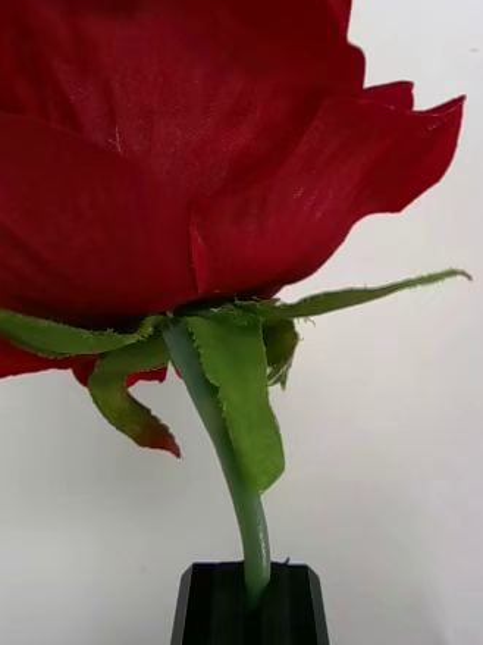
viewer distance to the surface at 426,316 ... 36.0 centimetres
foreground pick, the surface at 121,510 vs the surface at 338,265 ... the surface at 121,510
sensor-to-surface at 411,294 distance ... 35.5 centimetres
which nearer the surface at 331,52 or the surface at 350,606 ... the surface at 331,52
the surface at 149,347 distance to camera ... 9.9 centimetres
